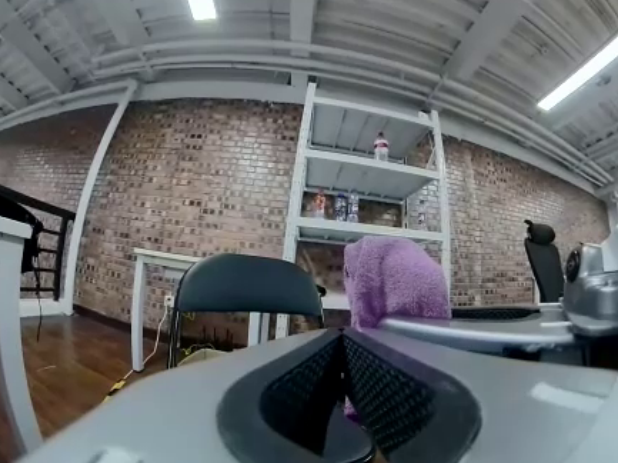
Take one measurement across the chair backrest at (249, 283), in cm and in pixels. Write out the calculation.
Physical span ~ 17.0 cm
Endpoints: (248, 311), (251, 256)
Span in the image = sqrt((251 - 248)**2 + (311 - 256)**2) = 55 px
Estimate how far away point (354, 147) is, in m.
1.928
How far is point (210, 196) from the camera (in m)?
1.709
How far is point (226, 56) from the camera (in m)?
1.601
